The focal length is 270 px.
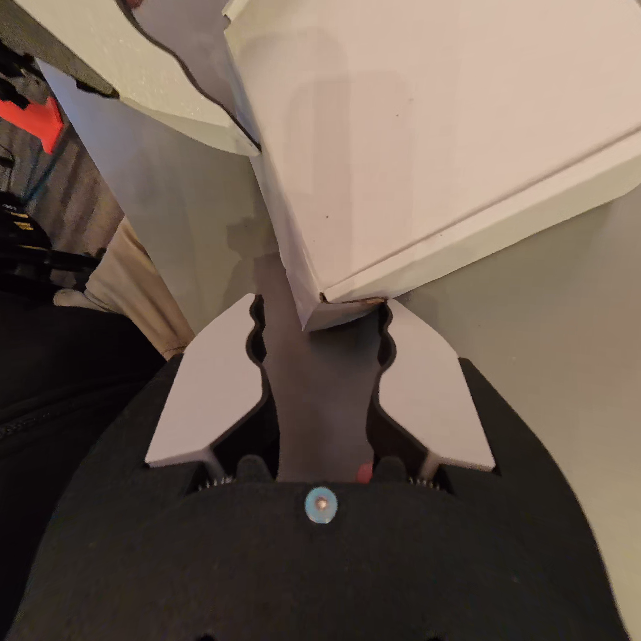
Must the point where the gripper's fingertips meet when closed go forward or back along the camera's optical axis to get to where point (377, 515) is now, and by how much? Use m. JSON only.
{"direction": "back", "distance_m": 0.095}

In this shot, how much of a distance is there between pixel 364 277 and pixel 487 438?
0.060 m

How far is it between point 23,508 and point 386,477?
0.200 metres

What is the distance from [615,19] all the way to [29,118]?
3.042 metres

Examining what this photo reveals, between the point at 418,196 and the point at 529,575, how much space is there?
9.4cm

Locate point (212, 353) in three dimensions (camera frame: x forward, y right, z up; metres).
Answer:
(0.089, -0.036, -0.011)

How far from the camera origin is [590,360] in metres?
0.107

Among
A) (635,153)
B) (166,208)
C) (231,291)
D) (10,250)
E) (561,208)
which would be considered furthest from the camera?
(10,250)

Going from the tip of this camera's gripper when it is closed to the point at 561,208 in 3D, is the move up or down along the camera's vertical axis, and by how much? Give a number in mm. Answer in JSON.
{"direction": "up", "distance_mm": 26}

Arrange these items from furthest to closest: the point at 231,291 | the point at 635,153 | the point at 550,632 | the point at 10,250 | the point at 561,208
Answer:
the point at 10,250 → the point at 231,291 → the point at 561,208 → the point at 635,153 → the point at 550,632

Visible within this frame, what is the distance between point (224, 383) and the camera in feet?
0.256

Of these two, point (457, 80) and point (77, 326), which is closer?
point (457, 80)

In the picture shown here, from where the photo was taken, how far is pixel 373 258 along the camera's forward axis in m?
0.096

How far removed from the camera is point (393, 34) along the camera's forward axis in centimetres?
9.4

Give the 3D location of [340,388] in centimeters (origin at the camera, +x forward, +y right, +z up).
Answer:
(16.0, 1.2, -4.0)

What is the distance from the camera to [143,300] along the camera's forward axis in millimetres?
273

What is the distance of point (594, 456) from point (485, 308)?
2.73 inches

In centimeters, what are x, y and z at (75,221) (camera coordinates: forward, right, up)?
(191.6, -174.5, 70.3)

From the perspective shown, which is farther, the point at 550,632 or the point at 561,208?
the point at 561,208

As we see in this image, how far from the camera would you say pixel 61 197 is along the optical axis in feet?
6.677

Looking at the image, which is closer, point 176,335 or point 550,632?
point 550,632

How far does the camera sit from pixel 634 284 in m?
0.101

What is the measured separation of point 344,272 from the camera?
102 mm

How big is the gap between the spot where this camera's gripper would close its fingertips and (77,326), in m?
0.219

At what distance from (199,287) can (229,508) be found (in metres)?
0.201

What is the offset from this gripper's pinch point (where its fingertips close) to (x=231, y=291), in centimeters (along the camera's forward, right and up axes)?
(6.1, -6.8, 1.1)

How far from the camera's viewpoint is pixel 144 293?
0.276 m
